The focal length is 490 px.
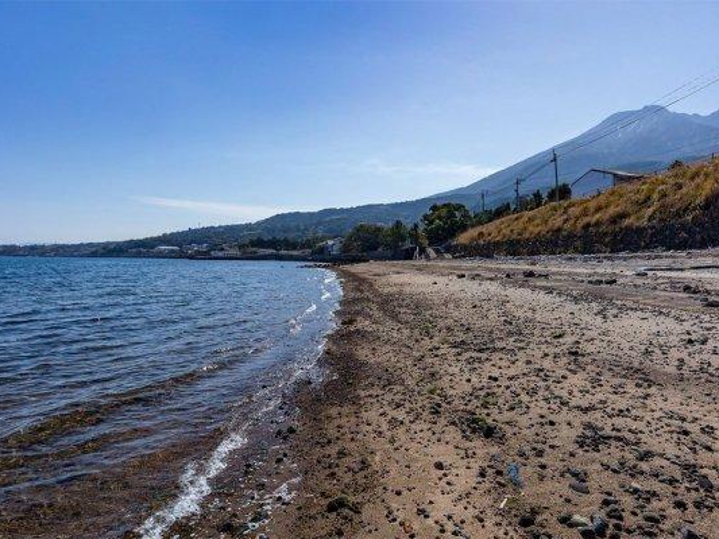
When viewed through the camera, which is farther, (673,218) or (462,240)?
(462,240)

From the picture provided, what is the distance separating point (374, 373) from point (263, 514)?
6.30 metres

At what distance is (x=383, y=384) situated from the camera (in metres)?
10.9

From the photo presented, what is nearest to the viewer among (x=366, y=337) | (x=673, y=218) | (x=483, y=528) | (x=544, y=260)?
(x=483, y=528)

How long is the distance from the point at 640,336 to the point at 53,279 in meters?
77.1

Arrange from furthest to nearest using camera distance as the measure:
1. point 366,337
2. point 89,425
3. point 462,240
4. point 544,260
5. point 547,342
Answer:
1. point 462,240
2. point 544,260
3. point 366,337
4. point 547,342
5. point 89,425

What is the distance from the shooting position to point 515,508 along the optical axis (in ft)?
16.7

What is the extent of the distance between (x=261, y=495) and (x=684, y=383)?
703cm

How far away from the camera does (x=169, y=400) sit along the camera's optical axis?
11.4 meters

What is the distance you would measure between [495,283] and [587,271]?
5.06 metres

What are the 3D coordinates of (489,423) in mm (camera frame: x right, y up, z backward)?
(1988, -2371, -7414)

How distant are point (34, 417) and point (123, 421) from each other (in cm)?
212

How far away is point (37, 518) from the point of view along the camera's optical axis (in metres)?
6.42

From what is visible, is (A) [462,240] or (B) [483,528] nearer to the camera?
(B) [483,528]

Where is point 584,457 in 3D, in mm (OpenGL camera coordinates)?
(2800, -2340, -5967)

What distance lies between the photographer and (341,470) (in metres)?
6.90

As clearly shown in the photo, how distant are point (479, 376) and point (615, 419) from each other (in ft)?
10.8

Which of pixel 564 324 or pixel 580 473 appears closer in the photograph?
pixel 580 473

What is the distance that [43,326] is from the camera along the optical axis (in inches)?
981

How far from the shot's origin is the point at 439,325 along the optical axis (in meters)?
16.9

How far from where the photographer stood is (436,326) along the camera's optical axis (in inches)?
659

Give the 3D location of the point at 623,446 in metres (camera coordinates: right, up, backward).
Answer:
(3.36, -2.25, -6.08)

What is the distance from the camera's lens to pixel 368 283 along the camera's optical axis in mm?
45808
